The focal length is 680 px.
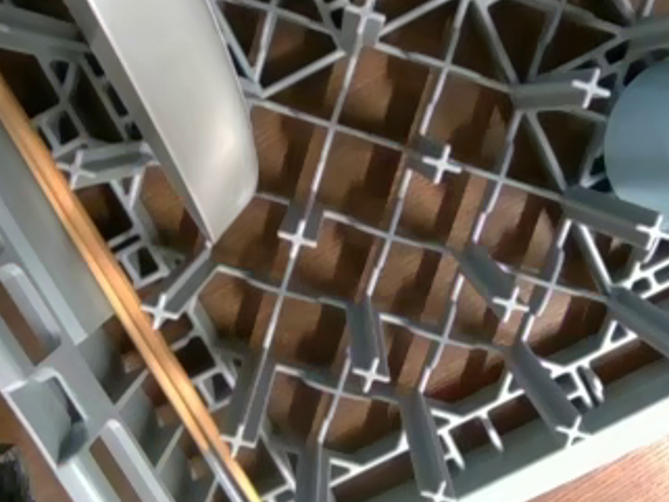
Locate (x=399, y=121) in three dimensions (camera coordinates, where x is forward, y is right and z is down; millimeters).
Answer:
(306, 30, -59)

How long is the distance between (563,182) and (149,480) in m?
0.216

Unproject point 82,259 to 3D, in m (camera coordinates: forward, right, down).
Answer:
(0.295, -0.109, 0.004)

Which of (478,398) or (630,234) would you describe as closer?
(630,234)

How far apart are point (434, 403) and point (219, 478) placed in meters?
0.109

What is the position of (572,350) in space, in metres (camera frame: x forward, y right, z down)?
(0.323, 0.114, 0.048)

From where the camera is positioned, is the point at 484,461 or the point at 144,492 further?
the point at 484,461

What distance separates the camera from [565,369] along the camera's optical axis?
0.317 m

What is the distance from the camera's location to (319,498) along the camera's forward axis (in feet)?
0.918

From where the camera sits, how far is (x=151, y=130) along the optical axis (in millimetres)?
136

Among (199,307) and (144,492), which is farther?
(199,307)

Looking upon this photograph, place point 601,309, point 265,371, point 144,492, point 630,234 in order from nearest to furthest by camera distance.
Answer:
1. point 630,234
2. point 144,492
3. point 265,371
4. point 601,309

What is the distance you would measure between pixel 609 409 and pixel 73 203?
26.0 centimetres

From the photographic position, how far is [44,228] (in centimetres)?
28.0

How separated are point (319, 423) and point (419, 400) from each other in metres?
0.055

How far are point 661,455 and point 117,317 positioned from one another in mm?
276

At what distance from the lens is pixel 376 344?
251 millimetres

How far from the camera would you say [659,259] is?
305 mm

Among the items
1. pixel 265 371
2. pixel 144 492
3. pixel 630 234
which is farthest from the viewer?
pixel 265 371

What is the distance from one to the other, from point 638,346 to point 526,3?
17.1cm

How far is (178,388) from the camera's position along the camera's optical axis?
309mm

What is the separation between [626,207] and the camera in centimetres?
24.4

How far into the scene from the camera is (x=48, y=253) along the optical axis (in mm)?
274
